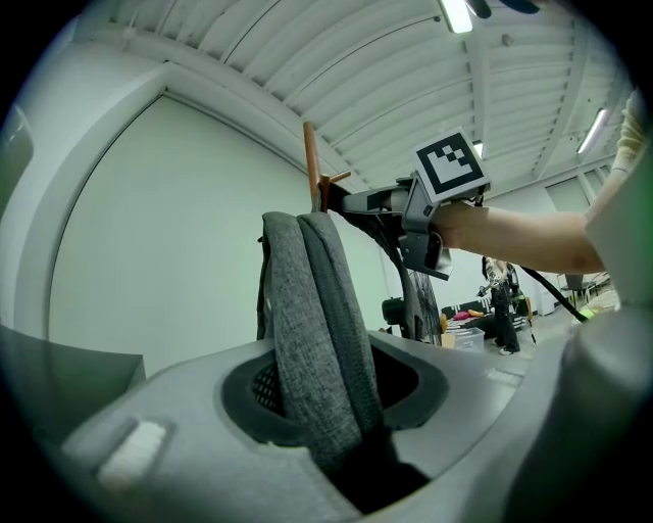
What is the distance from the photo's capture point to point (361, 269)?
6.714 feet

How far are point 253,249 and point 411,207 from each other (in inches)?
37.46

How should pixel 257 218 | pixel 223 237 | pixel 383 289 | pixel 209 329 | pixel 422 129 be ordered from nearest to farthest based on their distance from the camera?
pixel 209 329 < pixel 223 237 < pixel 257 218 < pixel 422 129 < pixel 383 289

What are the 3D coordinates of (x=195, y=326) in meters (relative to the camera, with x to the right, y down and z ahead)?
(-0.618, 0.319, 0.554)

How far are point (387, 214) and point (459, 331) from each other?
3.03m

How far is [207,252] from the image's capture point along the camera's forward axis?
2.269 ft

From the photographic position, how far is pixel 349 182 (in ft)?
6.62

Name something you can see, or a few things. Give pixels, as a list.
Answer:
- padded grey shoulder strap [315,338]

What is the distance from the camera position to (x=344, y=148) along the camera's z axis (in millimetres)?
1694

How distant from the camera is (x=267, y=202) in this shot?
3.609 ft

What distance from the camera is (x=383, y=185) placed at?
2408 millimetres

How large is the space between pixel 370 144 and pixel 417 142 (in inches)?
26.06

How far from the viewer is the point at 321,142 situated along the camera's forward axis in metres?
1.52

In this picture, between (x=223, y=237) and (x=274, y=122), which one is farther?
(x=274, y=122)

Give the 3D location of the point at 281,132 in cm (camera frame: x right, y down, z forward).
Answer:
(-43.0, -116.7, 115.6)

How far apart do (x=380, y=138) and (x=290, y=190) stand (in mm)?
1331

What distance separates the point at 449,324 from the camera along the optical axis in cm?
223.4

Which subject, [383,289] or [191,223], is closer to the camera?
[191,223]
